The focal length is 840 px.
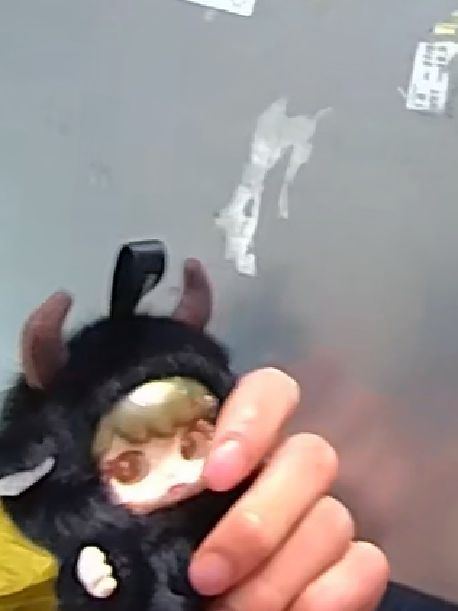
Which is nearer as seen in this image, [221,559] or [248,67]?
[221,559]

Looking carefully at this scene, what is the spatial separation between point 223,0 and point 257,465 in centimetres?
19.1

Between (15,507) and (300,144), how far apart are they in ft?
0.583

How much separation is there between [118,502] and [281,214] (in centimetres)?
13.9

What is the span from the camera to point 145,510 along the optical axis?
0.828 ft

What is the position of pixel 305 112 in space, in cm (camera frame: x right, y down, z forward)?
(3.0, -7.6, 33.4)

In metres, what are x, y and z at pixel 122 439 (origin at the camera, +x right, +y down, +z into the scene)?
(-0.031, 0.039, 0.249)

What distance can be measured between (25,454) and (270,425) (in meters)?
0.072

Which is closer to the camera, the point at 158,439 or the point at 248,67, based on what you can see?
the point at 158,439

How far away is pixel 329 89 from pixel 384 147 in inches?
1.25

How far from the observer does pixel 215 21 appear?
13.49 inches

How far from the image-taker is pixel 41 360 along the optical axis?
239 millimetres

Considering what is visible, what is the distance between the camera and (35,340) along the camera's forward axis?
23.7 cm

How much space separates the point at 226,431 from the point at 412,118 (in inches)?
5.89

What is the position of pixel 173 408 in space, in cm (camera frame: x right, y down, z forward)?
(-1.7, 3.1, 25.6)

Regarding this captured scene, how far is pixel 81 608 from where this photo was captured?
0.218 metres

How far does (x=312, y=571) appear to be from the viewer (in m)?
0.249

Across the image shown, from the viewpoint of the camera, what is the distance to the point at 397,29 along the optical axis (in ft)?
1.066

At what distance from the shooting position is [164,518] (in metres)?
0.255

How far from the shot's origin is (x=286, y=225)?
1.105 ft
